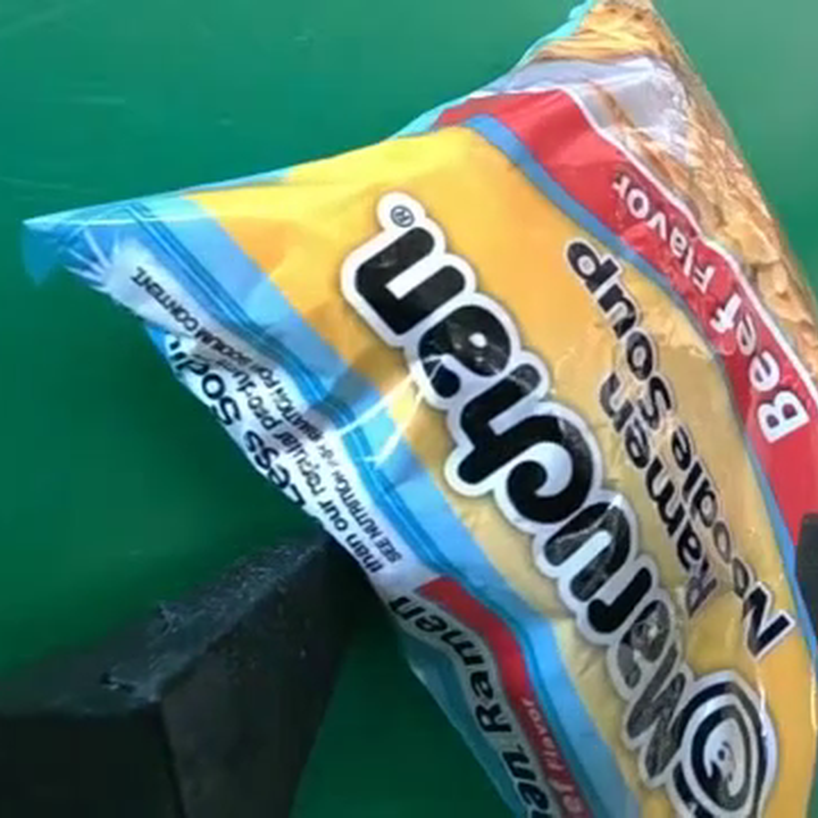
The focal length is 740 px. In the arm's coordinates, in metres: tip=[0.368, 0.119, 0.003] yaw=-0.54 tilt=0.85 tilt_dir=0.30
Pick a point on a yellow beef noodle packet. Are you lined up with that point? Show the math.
Yellow beef noodle packet: at (530, 432)
Where the gripper would land if it went straight down: (581, 544)
Offset right in the picture ~ -0.024 m
Offset up in the picture ~ 0.010 m
Picture right, in the arm's axes = (cos(yaw), sin(yaw)) = (cos(-0.54), sin(-0.54)) = (0.858, -0.514)
Picture up, in the arm's axes = (-sin(yaw), cos(yaw)) = (0.514, 0.858)
Move = offset right * picture right + offset up * picture up = -0.024 * (0.858, -0.514) + 0.010 * (0.514, 0.858) = (-0.015, 0.021) m
Goal = tip + move = (0.368, 0.119) + (-0.015, 0.021) = (0.353, 0.140) m
Length of the move = sqrt((-0.015)**2 + 0.021**2) = 0.026 m
Lined up (within 0.02 m)? 0.026 >= 0.02, so no
